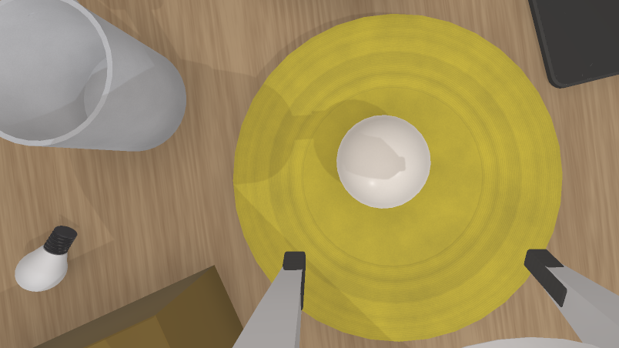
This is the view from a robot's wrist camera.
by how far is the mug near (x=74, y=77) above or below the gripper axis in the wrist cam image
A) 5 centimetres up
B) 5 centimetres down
A) 5 centimetres up
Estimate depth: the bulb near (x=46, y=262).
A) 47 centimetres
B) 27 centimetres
B) 27 centimetres
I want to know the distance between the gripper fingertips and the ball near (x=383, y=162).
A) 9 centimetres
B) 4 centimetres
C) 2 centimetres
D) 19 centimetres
A) 9 centimetres
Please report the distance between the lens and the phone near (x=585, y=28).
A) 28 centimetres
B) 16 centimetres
A) 28 centimetres
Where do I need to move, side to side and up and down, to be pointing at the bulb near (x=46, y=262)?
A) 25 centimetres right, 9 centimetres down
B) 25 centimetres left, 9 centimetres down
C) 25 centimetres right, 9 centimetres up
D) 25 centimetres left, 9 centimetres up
B) 25 centimetres left, 9 centimetres down
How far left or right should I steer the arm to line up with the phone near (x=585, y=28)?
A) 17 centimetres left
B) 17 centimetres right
B) 17 centimetres right
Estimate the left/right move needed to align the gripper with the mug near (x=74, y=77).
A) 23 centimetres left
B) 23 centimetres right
A) 23 centimetres left
